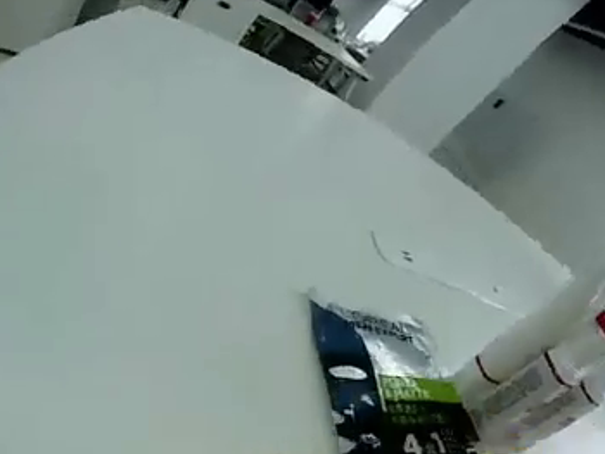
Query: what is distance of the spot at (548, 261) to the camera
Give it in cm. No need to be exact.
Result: 110 centimetres
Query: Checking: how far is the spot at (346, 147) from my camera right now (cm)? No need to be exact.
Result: 56 centimetres
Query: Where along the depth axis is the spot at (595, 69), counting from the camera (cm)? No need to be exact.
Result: 227 centimetres
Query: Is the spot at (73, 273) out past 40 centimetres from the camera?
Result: no
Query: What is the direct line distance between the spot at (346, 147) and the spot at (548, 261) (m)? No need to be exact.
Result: 1.00 metres
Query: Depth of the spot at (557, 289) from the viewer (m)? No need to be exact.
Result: 0.83 metres
